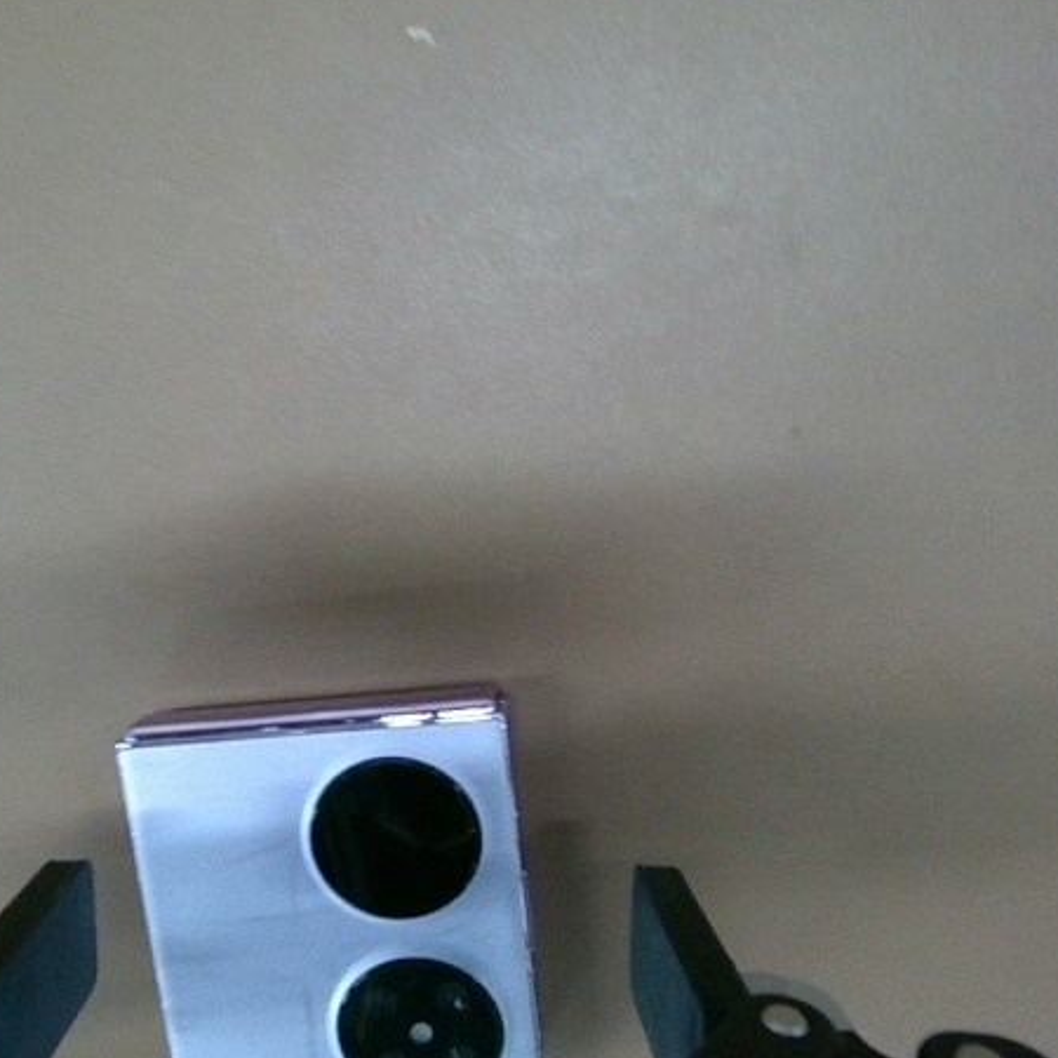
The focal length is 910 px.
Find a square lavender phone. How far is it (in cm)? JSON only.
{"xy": [330, 842], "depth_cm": 16.9}
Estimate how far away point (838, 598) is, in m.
0.17
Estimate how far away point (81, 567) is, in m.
0.18
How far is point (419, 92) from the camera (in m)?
0.16
